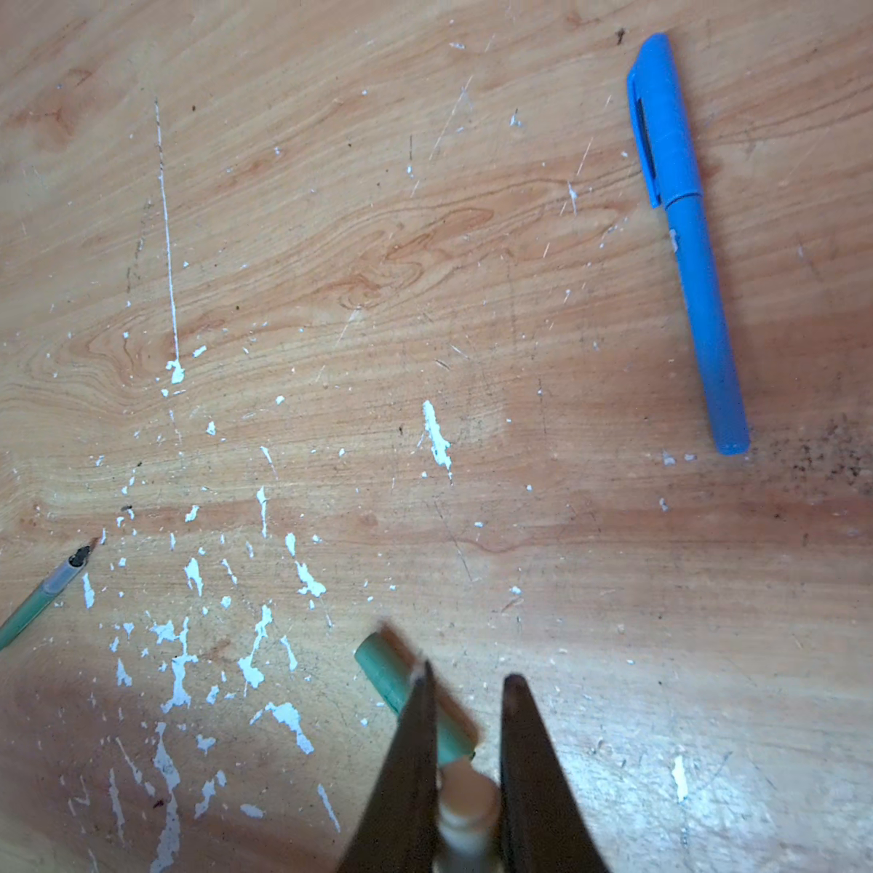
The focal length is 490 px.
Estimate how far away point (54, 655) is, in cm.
30.8
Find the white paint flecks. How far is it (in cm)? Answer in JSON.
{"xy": [177, 681], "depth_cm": 25.9}
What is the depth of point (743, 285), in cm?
16.1
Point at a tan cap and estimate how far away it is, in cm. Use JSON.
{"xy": [468, 812], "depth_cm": 6.9}
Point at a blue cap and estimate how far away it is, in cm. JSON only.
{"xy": [658, 113], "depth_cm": 16.7}
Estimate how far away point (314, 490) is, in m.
0.231
